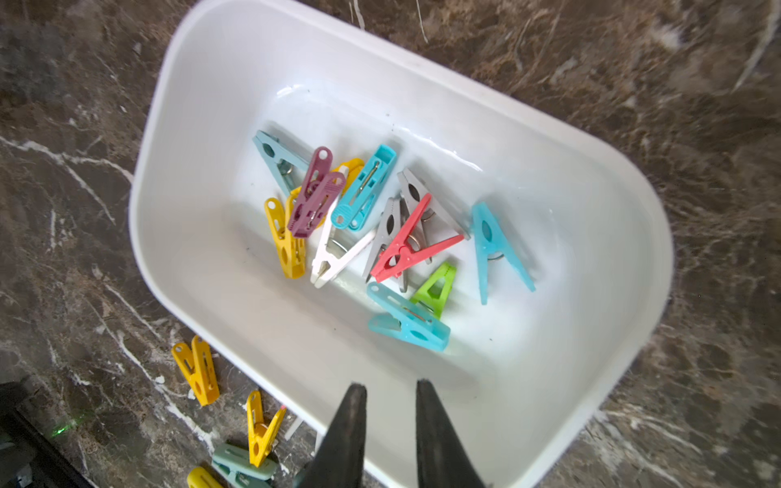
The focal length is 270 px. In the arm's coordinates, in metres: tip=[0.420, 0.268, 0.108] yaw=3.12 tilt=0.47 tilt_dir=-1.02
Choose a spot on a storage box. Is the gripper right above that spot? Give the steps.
Storage box: pixel (528, 372)
Going straight down, the gripper lands at: (421, 328)
Offset right in the picture ≈ 0.057 m
Offset up in the picture ≈ -0.018 m
Picture right, in the arm's axes = (cos(yaw), sin(yaw)) = (cos(3.12), sin(3.12)) = (-1.000, 0.022)
Picture up, in the arm's axes = (-sin(yaw), cos(yaw)) = (-0.022, -1.000)
Move = offset right × picture right + offset up × picture up = 0.057 × (-1.000, 0.022) + (-0.018) × (-0.022, -1.000) = (-0.057, 0.019) m
New position = tip + move = (0.420, 0.268) + (-0.057, 0.019) = (0.363, 0.287) m
Length of the move = √((-0.057)² + 0.019²) = 0.060 m
Lined up (within 0.02 m)? 0.060 ≥ 0.02, so no
